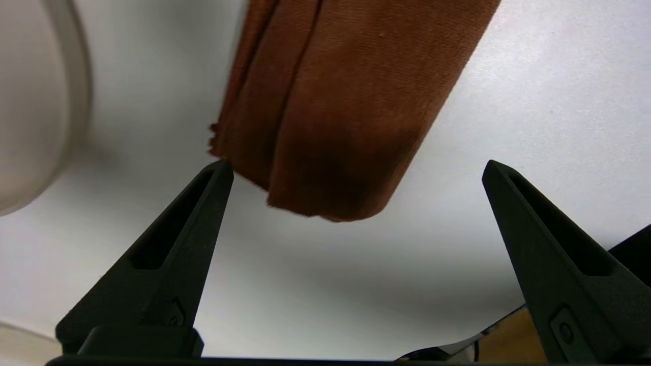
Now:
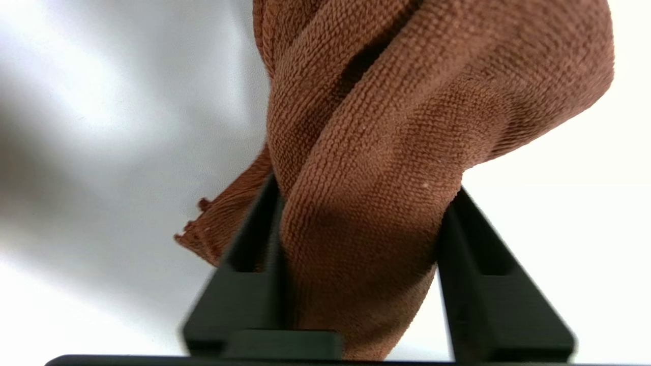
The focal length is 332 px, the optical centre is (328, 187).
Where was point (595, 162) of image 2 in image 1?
[527, 55]
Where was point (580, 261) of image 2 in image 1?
[532, 144]
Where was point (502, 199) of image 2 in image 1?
[461, 91]
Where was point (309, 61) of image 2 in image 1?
out of view
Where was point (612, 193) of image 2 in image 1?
[545, 81]
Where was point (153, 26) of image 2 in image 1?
out of view
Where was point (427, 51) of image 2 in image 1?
out of view
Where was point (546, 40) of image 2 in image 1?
out of view
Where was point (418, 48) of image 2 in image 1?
out of view
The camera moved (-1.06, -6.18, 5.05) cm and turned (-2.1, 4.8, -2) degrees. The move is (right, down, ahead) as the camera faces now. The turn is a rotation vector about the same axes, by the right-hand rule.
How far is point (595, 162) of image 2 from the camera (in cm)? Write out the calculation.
Match in image 1: (527, 55)
Lens distortion: small
Without the rotation = (527, 55) rotated by (2.1, -4.8, 2) degrees = (498, 53)
Disparity in y = 53 - 162 = -109 px
Pixels from centre = 53 - 187 = -134 px
Depth = (focal length · move down - pixels from centre · move ahead) / disparity = (332 · (-6.18) - (-134) · 5.05) / (-109) = (-2051.76 - (-676.7)) / (-109) = -1375.06 / (-109) = 12.6 cm
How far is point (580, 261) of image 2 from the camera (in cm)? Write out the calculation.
Match in image 1: (532, 144)
Lens distortion: small
Without the rotation = (532, 144) rotated by (2.1, -4.8, 2) degrees = (498, 140)
Disparity in y = 140 - 261 = -121 px
Pixels from centre = 140 - 187 = -47 px
Depth = (focal length · move down - pixels from centre · move ahead) / disparity = (332 · (-6.18) - (-47) · 5.05) / (-121) = (-2051.76 - (-237.35)) / (-121) = -1814.41 / (-121) = 15.0 cm
